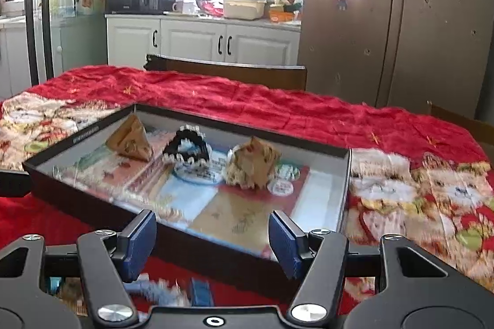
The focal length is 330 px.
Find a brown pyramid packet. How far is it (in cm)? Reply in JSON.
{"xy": [130, 142], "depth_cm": 39.6}
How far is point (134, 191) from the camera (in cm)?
34.3
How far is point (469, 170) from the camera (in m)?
0.397
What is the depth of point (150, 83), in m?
0.692
